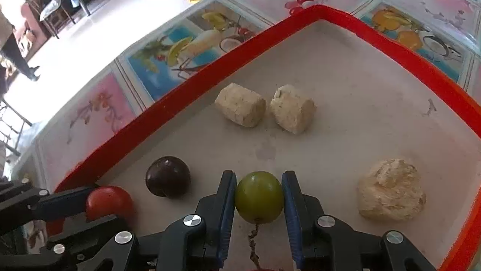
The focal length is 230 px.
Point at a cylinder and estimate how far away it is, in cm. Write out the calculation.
Pixel: (240, 105)
Opposite edges: (219, 92), (263, 118)
Span in the image = sqrt((263 - 219)**2 + (118 - 92)**2) = 51 px
Actual span ~ 3.3 cm
Distance from the camera = focal length * actual span / span in the image = 230 * 3.3 / 51 = 14.9 cm
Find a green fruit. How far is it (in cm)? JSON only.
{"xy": [259, 197], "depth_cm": 10.3}
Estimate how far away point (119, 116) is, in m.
0.181
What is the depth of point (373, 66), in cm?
16.4
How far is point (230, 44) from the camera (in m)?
0.208
